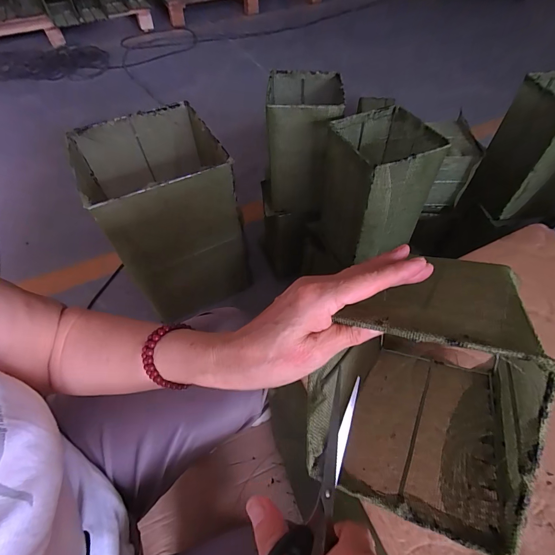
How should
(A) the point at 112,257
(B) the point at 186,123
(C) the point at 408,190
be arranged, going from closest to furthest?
(C) the point at 408,190 < (B) the point at 186,123 < (A) the point at 112,257

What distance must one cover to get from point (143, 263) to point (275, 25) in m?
2.44

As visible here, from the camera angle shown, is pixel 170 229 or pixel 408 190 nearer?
pixel 408 190

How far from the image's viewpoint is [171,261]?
2.467 feet

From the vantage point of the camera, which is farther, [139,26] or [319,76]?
[139,26]

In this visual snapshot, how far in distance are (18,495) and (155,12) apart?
2776 millimetres

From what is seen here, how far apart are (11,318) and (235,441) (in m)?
0.56

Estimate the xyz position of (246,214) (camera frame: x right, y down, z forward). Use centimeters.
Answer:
(-10.8, -22.0, 112.9)

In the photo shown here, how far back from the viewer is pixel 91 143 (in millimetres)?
707

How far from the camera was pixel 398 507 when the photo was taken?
23.2cm

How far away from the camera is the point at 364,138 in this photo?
0.60 meters

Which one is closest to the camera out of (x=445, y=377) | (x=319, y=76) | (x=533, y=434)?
(x=533, y=434)

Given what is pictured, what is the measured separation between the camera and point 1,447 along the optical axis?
0.20 m

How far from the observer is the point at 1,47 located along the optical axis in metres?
1.92

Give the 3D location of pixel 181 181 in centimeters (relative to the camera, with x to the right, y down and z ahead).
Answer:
(-18.0, -18.0, 60.8)

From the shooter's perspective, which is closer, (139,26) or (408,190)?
(408,190)

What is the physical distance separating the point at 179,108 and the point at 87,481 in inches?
29.42

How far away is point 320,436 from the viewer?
26.8 centimetres

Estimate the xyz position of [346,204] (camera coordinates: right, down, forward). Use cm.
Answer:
(15.4, -16.3, 72.3)

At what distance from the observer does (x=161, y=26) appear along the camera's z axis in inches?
86.84

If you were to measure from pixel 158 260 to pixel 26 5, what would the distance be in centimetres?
231.8

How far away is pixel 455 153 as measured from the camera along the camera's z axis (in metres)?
0.68

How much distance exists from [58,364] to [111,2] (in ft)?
9.06
